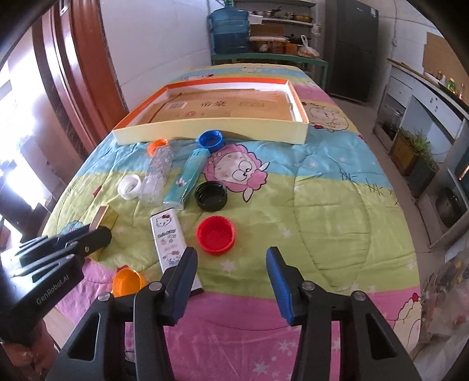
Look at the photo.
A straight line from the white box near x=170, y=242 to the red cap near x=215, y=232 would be four centimetres long.
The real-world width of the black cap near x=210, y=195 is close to three centimetres.
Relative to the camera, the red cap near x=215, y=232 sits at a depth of fifteen centimetres.
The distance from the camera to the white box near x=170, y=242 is fourteen centimetres.
